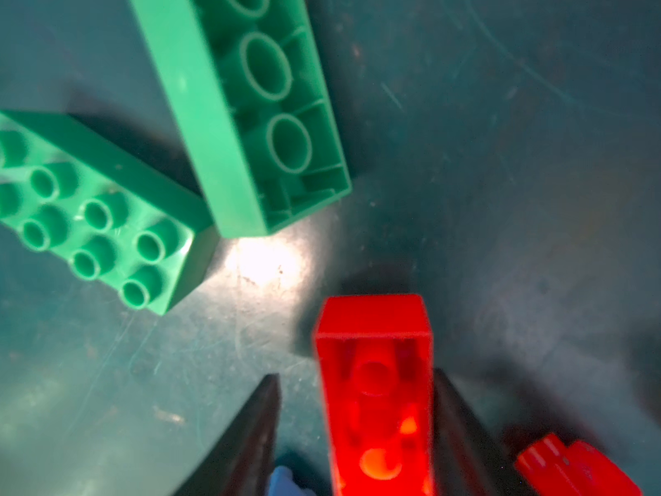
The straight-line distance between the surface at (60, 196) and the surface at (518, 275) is 14 cm.
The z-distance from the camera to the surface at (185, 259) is 9 cm.
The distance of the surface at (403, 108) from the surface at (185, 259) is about 8 cm.
